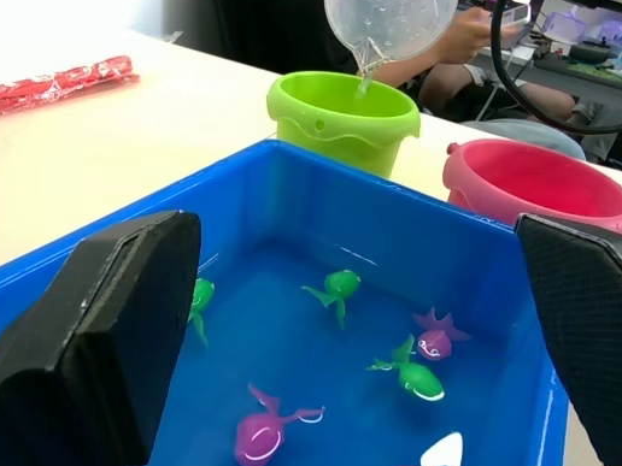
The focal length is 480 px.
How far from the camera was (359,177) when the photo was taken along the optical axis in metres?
0.27

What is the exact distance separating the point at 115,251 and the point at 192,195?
0.17 metres

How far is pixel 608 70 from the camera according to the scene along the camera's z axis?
103.6cm

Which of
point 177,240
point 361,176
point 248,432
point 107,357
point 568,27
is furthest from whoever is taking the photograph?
point 568,27

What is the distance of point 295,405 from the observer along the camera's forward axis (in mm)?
208

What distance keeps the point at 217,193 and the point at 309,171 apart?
0.193 ft

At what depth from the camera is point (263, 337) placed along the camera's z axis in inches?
9.67

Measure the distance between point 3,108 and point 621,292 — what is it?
1.776 ft

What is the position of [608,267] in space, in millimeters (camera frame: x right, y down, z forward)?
(44, 5, 66)

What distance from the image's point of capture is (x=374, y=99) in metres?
0.37

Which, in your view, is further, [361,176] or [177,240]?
[361,176]

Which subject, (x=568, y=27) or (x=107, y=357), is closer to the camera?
(x=107, y=357)

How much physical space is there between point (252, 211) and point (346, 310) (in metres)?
0.08

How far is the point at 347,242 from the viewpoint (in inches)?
11.22

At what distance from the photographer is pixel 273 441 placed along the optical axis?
18.4 centimetres

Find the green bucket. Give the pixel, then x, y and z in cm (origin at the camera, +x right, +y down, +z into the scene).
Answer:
[344,117], at (2.2, -7.6, 31.1)

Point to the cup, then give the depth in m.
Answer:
(392, 6), 0.352 m

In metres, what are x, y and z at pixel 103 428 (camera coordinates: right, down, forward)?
(-0.028, 0.026, 0.063)

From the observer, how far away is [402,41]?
360 mm
